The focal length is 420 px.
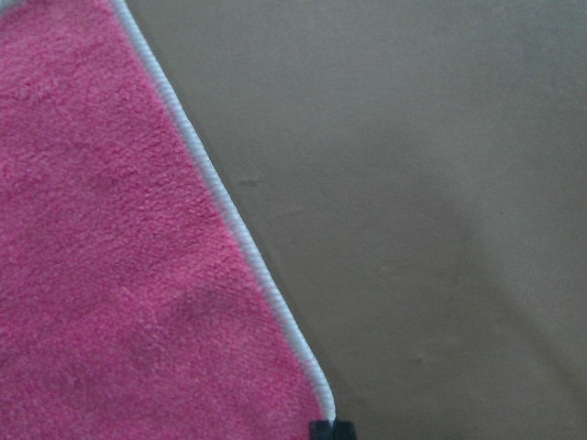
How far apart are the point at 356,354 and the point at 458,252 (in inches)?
2.15

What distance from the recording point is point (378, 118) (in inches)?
6.49

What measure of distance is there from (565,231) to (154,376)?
0.542 ft

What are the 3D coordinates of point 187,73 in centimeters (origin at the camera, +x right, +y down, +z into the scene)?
(-4.4, -5.9, 17.3)

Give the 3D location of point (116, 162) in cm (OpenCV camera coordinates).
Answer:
(-7.2, -2.3, 17.1)

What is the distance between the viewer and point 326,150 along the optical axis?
6.55 inches

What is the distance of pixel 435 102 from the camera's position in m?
0.163

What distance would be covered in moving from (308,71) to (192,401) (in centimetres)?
13.7

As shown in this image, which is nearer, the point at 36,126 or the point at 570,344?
the point at 570,344

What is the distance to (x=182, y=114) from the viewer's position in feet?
0.562

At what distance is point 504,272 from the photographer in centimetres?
15.8

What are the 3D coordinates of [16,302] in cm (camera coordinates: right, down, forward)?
(-11.3, 3.4, 17.2)

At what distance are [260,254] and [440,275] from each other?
2.72 inches

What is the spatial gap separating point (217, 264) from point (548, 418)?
0.442 feet

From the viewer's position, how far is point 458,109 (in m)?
0.162

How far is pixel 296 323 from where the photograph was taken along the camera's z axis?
0.164 metres

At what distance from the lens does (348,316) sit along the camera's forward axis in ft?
0.533

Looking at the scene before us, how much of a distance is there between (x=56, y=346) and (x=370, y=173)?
0.467 ft

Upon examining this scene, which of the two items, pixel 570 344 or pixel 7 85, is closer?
pixel 570 344

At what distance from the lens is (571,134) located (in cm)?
15.7
